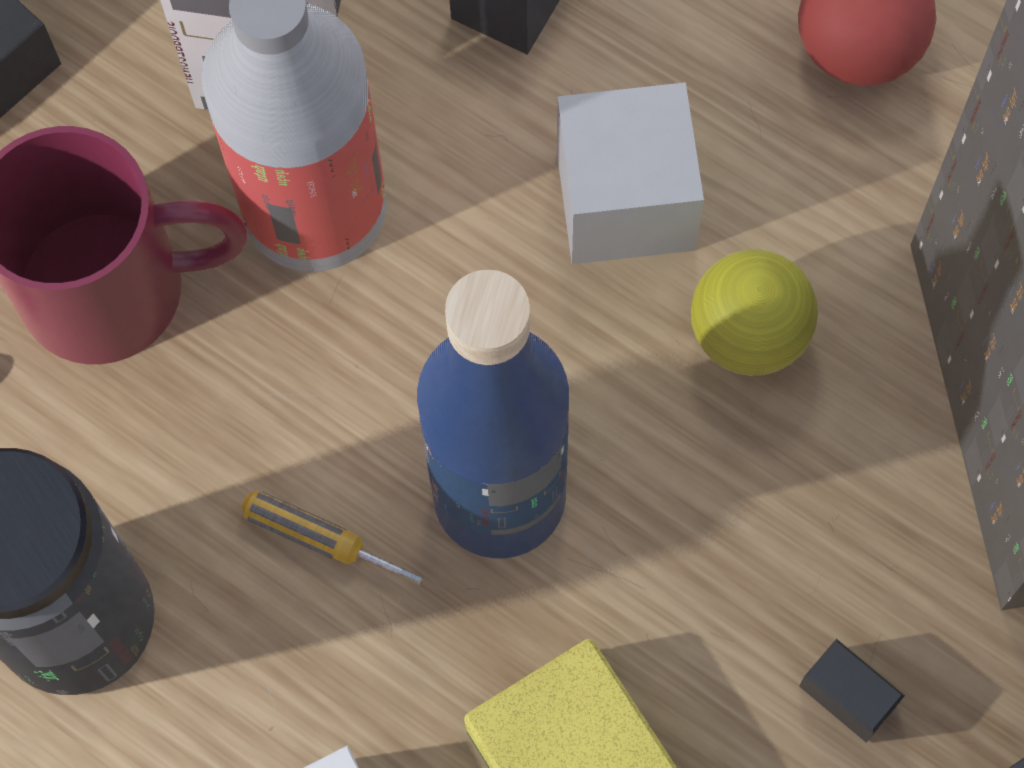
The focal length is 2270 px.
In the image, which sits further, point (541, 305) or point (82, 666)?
point (541, 305)

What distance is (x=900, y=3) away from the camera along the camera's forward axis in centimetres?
103.7

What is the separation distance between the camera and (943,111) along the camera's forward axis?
108.2 cm

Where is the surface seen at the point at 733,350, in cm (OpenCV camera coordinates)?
(9.8, -1.5, 99.9)

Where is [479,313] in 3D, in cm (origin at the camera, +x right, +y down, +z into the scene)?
(-1.2, -2.5, 80.3)

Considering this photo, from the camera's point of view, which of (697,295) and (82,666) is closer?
(82,666)

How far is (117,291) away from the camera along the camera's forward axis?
97.9 centimetres

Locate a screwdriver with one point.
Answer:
[313,532]

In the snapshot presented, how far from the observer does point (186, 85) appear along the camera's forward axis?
1.092 m

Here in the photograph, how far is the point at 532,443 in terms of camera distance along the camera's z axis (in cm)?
87.7

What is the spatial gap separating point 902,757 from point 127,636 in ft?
1.105

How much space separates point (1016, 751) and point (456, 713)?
24.3cm

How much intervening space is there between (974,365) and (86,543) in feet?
1.259

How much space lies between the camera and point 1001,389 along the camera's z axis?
93.7 cm

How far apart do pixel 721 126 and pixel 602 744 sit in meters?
0.308

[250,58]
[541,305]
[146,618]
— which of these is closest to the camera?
[250,58]

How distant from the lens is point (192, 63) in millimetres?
1041

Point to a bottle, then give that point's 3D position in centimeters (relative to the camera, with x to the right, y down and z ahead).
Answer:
(494,421), at (-0.7, 1.4, 85.9)

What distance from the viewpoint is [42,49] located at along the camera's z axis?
1072 mm
